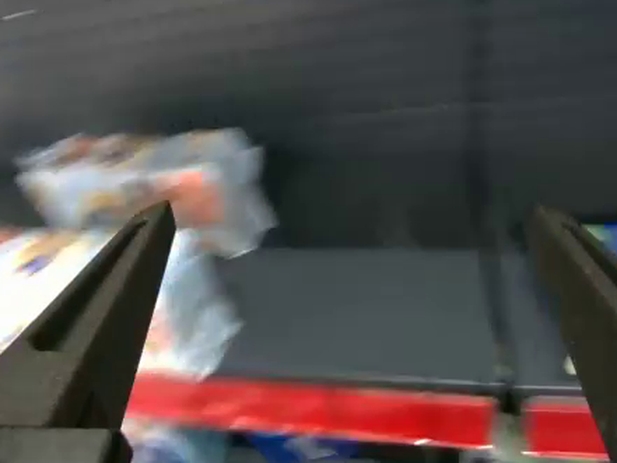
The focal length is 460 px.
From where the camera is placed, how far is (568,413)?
0.962 feet

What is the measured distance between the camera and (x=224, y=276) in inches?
17.17

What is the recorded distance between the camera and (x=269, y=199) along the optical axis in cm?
51.0

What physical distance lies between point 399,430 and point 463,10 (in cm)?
36.4

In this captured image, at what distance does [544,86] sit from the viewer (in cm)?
45.0

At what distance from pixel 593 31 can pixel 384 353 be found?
346 mm

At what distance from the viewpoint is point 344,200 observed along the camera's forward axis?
483 millimetres

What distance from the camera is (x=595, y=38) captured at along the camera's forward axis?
0.414 metres

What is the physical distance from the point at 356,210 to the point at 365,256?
2.61 inches

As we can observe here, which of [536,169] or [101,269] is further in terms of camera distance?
[536,169]

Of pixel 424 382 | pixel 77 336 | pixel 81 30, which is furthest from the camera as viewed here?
pixel 81 30

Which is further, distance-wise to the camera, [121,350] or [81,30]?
[81,30]

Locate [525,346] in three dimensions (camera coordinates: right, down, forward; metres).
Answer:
(0.155, 0.082, 0.325)

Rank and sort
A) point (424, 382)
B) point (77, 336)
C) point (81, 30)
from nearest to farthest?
1. point (77, 336)
2. point (424, 382)
3. point (81, 30)

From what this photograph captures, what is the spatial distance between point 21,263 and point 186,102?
27.4 centimetres

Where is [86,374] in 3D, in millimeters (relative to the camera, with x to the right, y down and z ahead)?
(-37, 24, 76)

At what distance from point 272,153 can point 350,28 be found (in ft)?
0.579

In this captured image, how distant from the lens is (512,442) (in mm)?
305

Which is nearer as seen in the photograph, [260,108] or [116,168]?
[116,168]

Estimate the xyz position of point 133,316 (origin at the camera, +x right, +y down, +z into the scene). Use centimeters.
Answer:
(-3.7, 1.8, 9.6)

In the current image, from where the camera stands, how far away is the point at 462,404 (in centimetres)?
30.6

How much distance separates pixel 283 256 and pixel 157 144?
0.157 m

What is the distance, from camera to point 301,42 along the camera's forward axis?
46.0 centimetres
